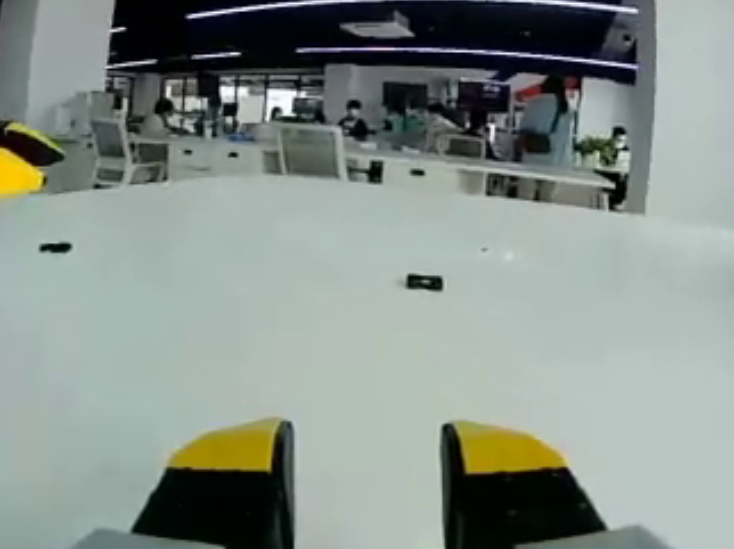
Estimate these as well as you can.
the depth at the surface at (286, 5)? Roughly is fine. Answer: Somewhere near 425 centimetres.
the depth at the surface at (664, 411)? Roughly is fine. Answer: Somewhere near 21 centimetres.
the depth at the surface at (438, 137)? Roughly is fine. Answer: Somewhere near 405 centimetres.
the depth at the surface at (634, 197)? Roughly is fine. Answer: Somewhere near 250 centimetres.
the depth at the surface at (468, 361)? Roughly is fine. Answer: Somewhere near 27 centimetres.
the depth at the surface at (7, 470)? Roughly is fine. Answer: Somewhere near 13 centimetres.
Need depth of the surface at (19, 495) from the camera. Roughly is fine. Answer: About 12 centimetres.
What is the Euclidean distance between the surface at (286, 5) and the surface at (19, 495)? Roughly is fine. Answer: It comes to 501 centimetres.
